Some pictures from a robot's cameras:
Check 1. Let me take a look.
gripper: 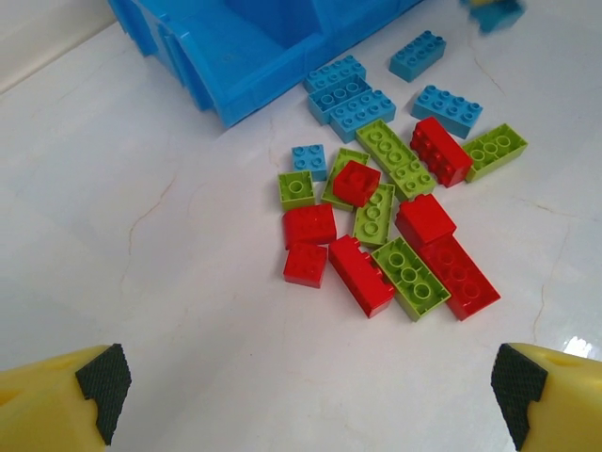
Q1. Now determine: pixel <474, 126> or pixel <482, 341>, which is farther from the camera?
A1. When pixel <474, 126> and pixel <482, 341> are compared by camera distance, the farther is pixel <474, 126>.

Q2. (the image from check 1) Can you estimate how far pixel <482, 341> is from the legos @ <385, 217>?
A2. distance from the legos @ <385, 217> to pixel <482, 341> is roughly 12.8cm

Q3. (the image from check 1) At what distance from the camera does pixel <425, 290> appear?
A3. Seen from the camera, pixel <425, 290> lies at a depth of 29.7cm.

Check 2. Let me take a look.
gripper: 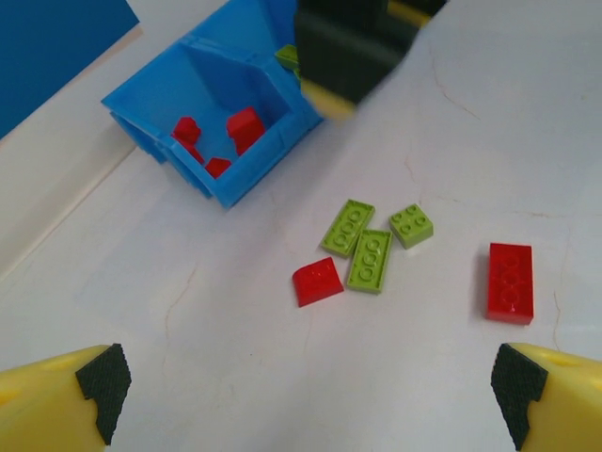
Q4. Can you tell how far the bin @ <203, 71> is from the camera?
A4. From the viewpoint of this photo, the bin @ <203, 71> is 54.6cm away.

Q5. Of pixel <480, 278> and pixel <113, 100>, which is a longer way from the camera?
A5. When pixel <480, 278> and pixel <113, 100> are compared by camera distance, the farther is pixel <113, 100>.

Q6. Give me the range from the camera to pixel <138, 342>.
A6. From the viewpoint of this photo, pixel <138, 342> is 40.0cm away.

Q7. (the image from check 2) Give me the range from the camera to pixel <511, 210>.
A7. Measured from the camera, pixel <511, 210> is 35.3cm away.

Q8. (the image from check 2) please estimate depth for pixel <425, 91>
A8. Seen from the camera, pixel <425, 91> lies at a depth of 48.4cm.

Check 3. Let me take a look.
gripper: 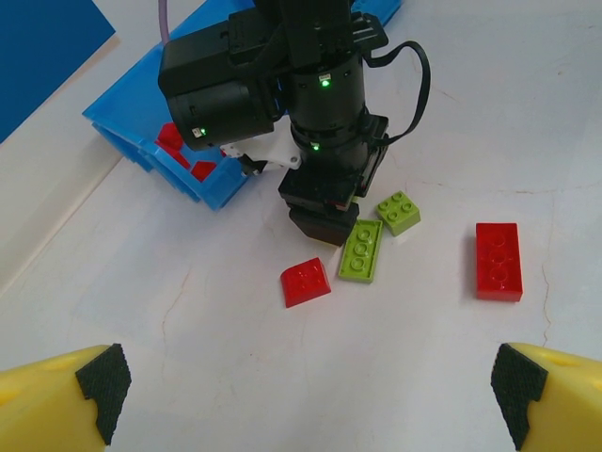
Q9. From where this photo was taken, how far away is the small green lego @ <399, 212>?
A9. The small green lego @ <399, 212> lies at roughly 35.9cm from the camera.

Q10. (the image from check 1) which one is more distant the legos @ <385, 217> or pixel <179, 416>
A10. Between the legos @ <385, 217> and pixel <179, 416>, the object deeper in the scene is the legos @ <385, 217>.

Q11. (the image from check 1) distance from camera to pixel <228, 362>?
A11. Relative to the camera, pixel <228, 362> sits at a depth of 29.7cm.

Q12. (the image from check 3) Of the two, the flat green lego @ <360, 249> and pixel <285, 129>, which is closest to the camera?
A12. From the camera's viewpoint, the closer of the flat green lego @ <360, 249> and pixel <285, 129> is pixel <285, 129>.

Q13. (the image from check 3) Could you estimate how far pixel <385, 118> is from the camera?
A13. The camera is separated from pixel <385, 118> by 32.3cm.

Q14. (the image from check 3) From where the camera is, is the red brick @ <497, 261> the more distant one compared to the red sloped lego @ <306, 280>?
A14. Nope.

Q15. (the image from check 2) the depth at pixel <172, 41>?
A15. The distance from the camera to pixel <172, 41> is 64.8cm.

